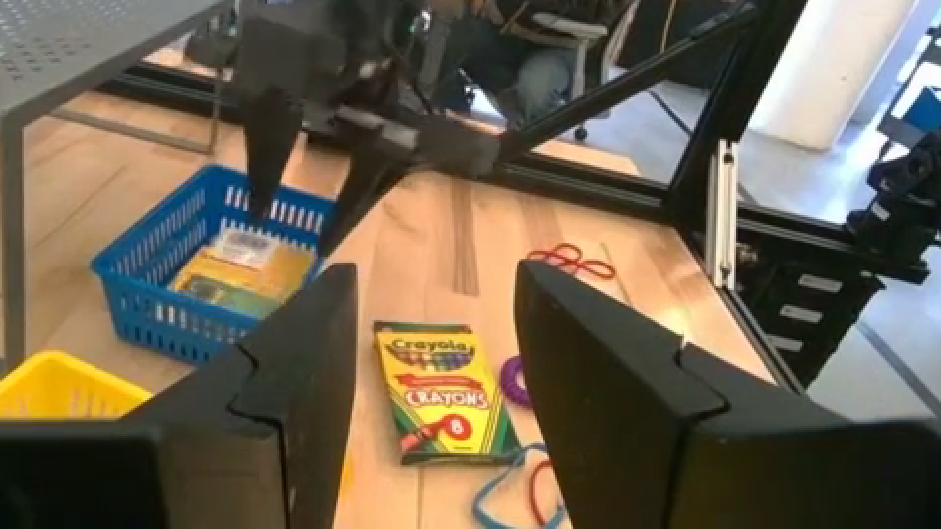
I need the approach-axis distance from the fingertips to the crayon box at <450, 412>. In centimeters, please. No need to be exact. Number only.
21
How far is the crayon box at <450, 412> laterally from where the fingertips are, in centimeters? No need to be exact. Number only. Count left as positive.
-3
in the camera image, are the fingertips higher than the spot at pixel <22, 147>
no
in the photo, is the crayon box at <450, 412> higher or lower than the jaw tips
lower
